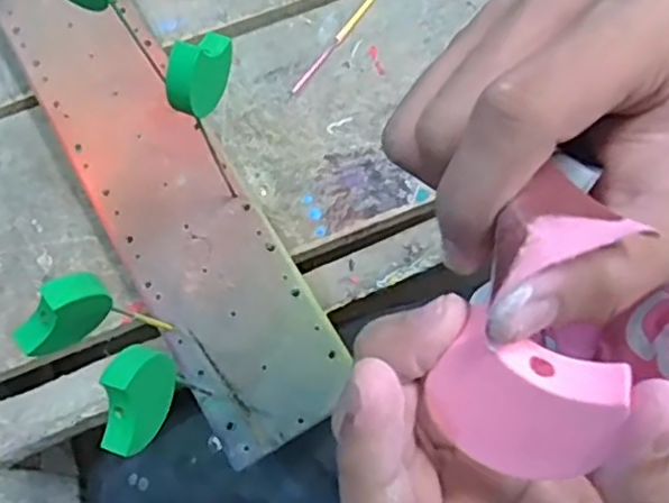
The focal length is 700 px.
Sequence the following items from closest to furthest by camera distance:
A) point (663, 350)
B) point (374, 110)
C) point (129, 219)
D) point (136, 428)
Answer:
1. point (136, 428)
2. point (663, 350)
3. point (129, 219)
4. point (374, 110)

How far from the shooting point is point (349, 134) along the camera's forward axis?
18.58 inches

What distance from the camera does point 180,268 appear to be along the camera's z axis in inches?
16.68

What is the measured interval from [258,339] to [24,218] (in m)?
0.181

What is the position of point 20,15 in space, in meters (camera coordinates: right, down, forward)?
(-0.216, -0.163, 0.483)

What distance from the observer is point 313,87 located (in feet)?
1.592

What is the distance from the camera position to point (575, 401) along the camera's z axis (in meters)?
0.145

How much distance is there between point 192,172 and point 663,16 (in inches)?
13.16

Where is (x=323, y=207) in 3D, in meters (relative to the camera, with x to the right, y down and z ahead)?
(-0.007, -0.029, 0.453)

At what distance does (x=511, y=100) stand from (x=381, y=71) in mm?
359

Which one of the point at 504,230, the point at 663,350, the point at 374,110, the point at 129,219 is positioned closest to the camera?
the point at 504,230

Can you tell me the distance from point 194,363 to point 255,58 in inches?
8.76

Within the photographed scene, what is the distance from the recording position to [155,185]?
441 millimetres

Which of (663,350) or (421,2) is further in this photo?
(421,2)

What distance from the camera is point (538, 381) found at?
0.483 feet

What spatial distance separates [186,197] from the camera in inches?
17.27

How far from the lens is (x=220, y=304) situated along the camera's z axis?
417 mm

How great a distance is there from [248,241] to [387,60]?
6.69 inches

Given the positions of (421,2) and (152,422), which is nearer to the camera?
(152,422)

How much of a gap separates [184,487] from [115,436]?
212mm

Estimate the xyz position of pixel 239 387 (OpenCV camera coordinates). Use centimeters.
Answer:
(-5.4, 7.8, 40.1)

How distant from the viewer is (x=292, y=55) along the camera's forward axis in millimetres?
498

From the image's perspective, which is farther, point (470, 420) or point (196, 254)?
point (196, 254)
